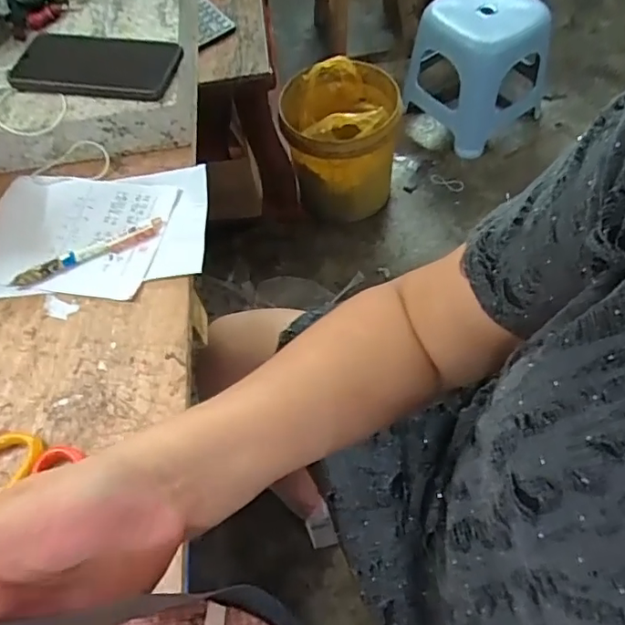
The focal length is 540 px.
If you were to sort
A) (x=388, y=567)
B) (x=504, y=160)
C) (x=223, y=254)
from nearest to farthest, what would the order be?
(x=388, y=567)
(x=223, y=254)
(x=504, y=160)

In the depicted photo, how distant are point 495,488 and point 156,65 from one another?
1.814 feet

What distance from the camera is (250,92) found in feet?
3.452

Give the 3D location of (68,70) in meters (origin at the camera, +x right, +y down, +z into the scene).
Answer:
(-0.286, -0.284, 0.641)

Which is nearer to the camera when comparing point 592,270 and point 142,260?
point 592,270

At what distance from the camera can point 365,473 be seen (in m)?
0.523

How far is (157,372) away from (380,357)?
19.0cm

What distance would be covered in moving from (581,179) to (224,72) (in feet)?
2.764

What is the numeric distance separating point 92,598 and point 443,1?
1.493 m

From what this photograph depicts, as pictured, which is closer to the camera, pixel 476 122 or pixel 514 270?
pixel 514 270

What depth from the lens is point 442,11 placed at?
1341mm

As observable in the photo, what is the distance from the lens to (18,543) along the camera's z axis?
0.722 ft

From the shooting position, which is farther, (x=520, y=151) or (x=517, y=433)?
(x=520, y=151)

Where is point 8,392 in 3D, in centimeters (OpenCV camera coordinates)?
(-24.3, 6.4, 44.3)

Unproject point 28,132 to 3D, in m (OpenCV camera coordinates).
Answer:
(-0.271, -0.172, 0.523)

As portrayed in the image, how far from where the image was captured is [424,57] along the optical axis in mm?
1452

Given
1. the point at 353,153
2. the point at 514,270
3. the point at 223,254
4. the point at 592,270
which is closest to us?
the point at 592,270

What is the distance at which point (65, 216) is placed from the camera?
0.527m

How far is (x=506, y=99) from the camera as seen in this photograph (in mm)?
1386

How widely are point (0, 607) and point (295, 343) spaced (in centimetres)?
20.5

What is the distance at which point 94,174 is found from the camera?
1.891 feet

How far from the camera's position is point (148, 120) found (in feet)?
1.733
